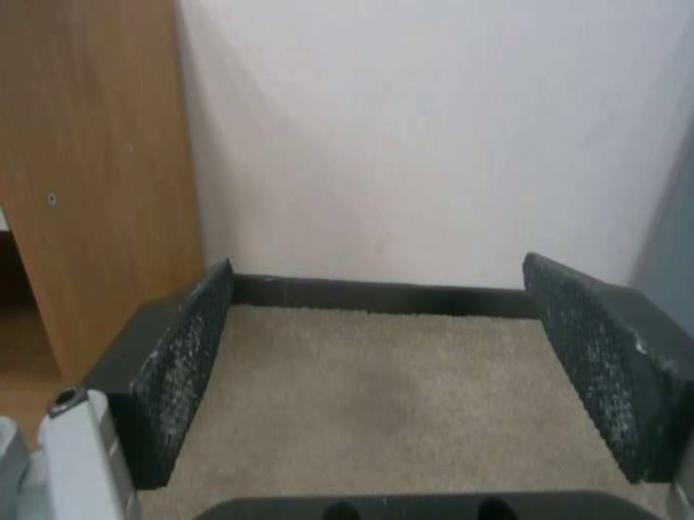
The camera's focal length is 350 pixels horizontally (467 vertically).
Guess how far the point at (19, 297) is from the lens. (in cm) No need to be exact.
58 cm
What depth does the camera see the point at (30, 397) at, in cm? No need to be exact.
45 cm
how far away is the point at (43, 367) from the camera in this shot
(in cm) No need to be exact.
49 cm
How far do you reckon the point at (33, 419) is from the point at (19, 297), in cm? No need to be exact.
24 cm
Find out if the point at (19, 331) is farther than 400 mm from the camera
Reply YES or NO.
YES
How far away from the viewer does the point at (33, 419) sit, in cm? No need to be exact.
43 cm
